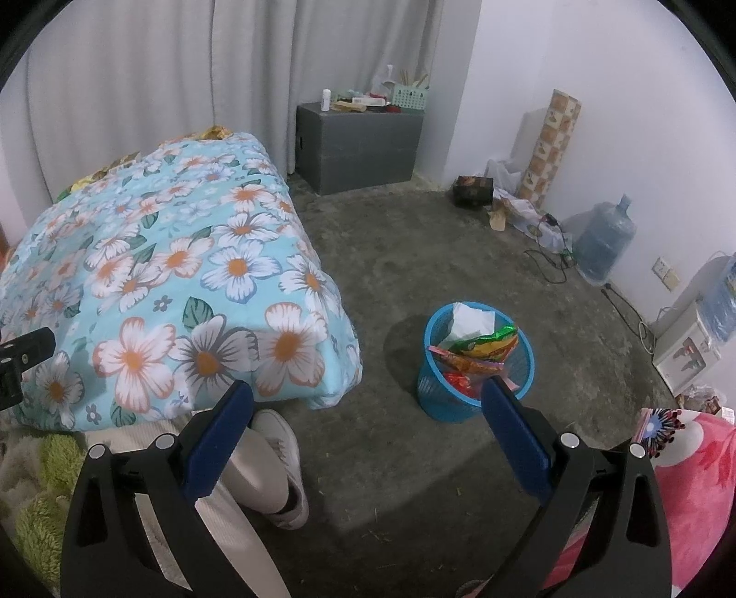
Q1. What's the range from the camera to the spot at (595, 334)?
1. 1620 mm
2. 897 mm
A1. 2

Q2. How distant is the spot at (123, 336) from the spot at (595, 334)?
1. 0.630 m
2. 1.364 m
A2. 2

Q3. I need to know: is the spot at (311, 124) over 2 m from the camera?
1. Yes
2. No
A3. 2

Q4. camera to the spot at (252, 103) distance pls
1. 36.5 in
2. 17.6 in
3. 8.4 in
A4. 1

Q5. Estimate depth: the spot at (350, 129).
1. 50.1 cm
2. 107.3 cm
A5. 2

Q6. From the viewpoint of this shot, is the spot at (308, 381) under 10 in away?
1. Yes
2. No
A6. 1

